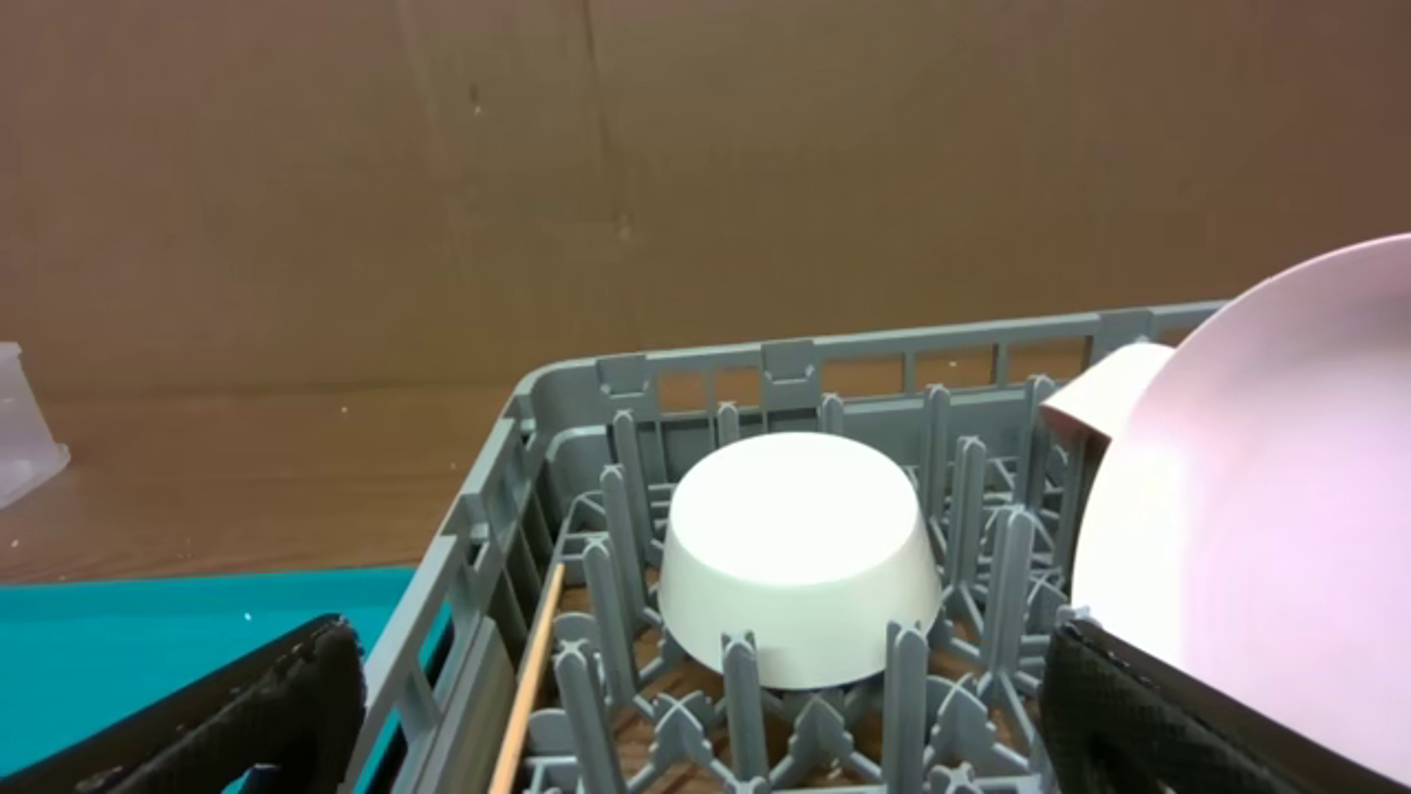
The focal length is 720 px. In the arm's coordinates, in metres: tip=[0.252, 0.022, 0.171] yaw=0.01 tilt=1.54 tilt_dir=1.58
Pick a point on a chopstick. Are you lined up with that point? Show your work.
Chopstick: pixel (530, 676)
Going straight down, the gripper lands: below the picture
Gap right in the picture ~ -0.088 m
Gap up in the picture ~ 0.144 m
Picture right, in the arm's axes = (cos(yaw), sin(yaw)) = (cos(0.01), sin(0.01)) = (1.000, 0.010)
Picture up, in the arm's axes = (-sin(yaw), cos(yaw)) = (-0.010, 1.000)
Move = gap right * picture right + gap up * picture up = -0.088 * (1.000, 0.010) + 0.144 * (-0.010, 1.000) = (-0.089, 0.143) m
Target = tip + move = (0.252, 0.022) + (-0.089, 0.143) = (0.163, 0.165) m
Length of the move = sqrt((-0.089)**2 + 0.143**2) = 0.168 m
Lined up (within 0.02 m)? 0.168 >= 0.02, so no
